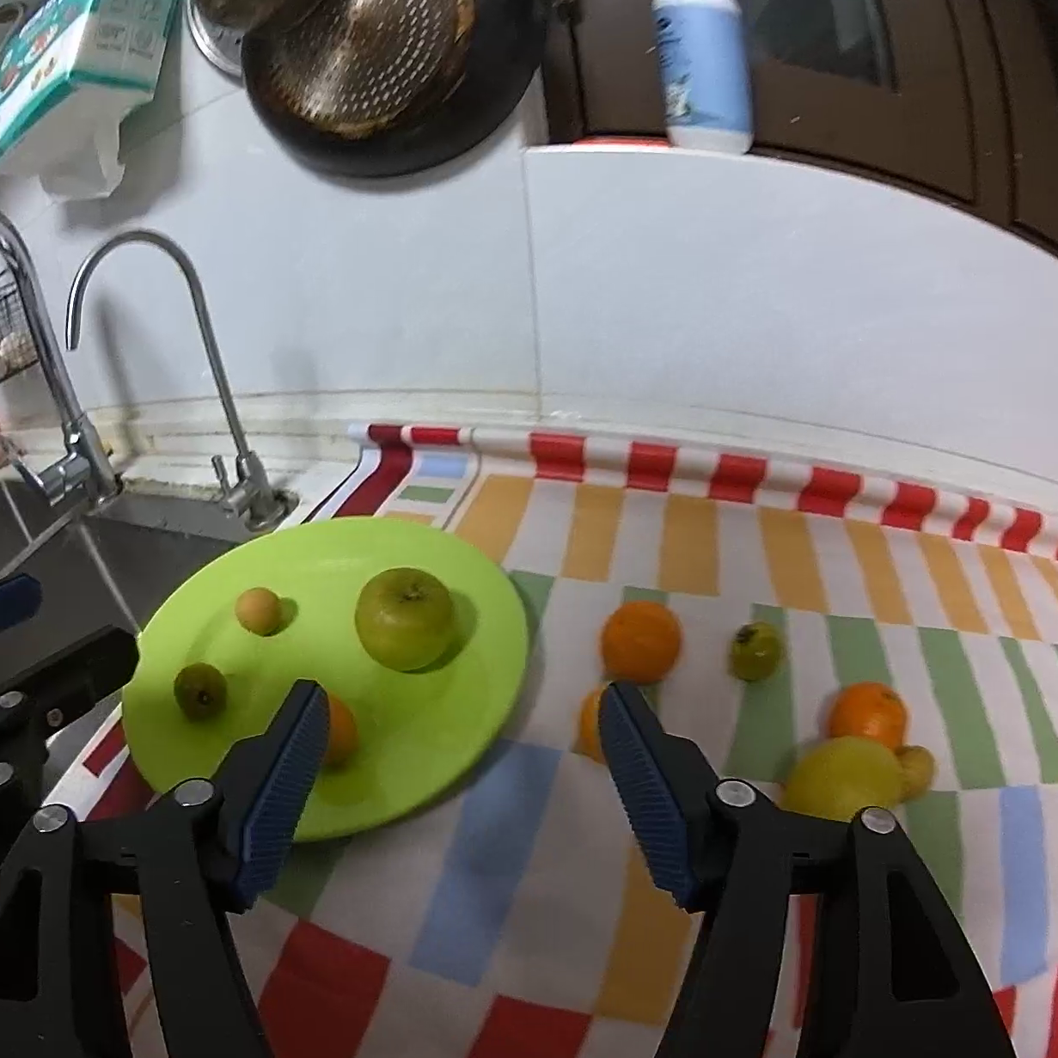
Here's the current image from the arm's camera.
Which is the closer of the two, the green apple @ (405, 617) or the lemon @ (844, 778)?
The lemon.
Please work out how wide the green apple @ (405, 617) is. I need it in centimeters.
About 5 cm.
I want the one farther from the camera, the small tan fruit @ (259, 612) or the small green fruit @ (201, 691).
The small tan fruit.
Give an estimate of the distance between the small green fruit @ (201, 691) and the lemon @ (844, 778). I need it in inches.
About 11 in.
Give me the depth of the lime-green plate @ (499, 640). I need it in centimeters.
About 25 cm.
